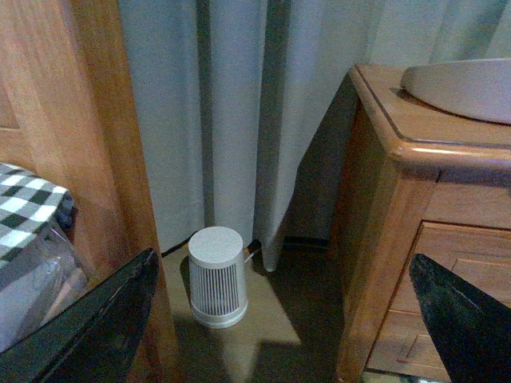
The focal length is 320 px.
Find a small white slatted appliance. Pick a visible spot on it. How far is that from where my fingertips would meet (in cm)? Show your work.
Where the fingertips would meet: at (283, 263), depth ≈ 10.2 cm
Small white slatted appliance: at (218, 275), depth ≈ 66.7 cm
Ahead = object depth − fingertip depth = 66.7 − 10.2 = 56.5 cm
Right of the fingertips ≈ -8.6 cm
Down from the fingertips ≈ 14.6 cm
Straight-line distance = √(ahead² + right² + down²) = √(56.5² + (-8.6)² + 14.6²) = 59.0 cm
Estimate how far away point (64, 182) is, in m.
0.273
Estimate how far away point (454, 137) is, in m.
0.308
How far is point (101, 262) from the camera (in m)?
0.316
